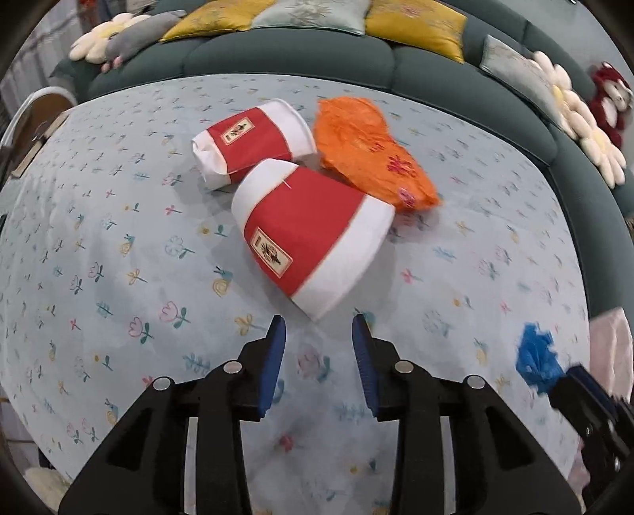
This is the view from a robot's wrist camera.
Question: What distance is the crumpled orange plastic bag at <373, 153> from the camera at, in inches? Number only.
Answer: 7.3

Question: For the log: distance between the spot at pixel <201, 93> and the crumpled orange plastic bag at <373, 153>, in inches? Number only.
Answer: 10.9

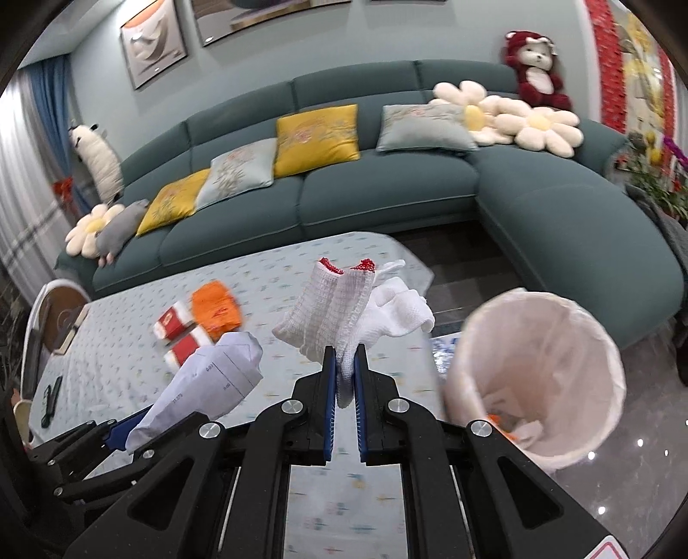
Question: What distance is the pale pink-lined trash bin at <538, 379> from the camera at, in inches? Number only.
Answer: 14.6

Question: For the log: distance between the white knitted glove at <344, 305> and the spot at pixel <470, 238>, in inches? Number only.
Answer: 49.3

